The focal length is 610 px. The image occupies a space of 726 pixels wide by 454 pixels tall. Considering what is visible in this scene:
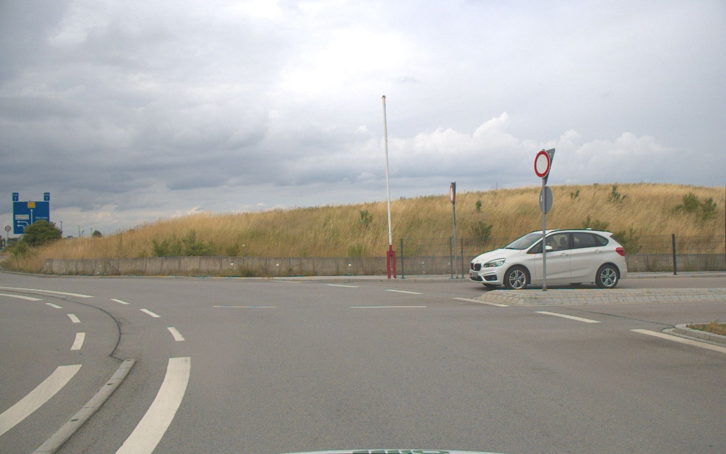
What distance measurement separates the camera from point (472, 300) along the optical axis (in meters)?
14.0

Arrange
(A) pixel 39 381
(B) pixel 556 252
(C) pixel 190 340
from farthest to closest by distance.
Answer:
(B) pixel 556 252 → (C) pixel 190 340 → (A) pixel 39 381

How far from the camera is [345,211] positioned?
126 feet

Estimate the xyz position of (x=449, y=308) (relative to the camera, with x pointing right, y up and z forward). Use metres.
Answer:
(1.66, -1.67, 12.54)

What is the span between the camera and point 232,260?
25909mm

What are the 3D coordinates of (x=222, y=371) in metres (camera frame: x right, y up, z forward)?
(-1.63, -1.57, 6.80)

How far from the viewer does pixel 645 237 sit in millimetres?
32243

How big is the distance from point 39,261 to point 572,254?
35321mm

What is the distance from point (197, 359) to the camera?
7.56 m

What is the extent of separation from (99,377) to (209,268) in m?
19.7

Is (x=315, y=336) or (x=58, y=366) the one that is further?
(x=315, y=336)

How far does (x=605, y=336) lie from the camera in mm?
8734

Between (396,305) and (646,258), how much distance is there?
16944 millimetres

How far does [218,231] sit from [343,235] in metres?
7.82

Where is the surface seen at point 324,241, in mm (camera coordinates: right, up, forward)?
(-2185, -838, 29780)

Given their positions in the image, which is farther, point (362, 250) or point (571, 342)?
point (362, 250)

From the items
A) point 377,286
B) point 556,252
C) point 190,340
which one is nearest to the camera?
point 190,340

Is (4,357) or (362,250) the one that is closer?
(4,357)

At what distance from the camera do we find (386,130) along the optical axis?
67.2ft

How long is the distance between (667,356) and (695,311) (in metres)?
5.13

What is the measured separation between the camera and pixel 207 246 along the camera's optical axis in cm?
2823

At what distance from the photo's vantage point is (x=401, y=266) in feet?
82.3

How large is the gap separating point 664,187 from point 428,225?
85.2 ft
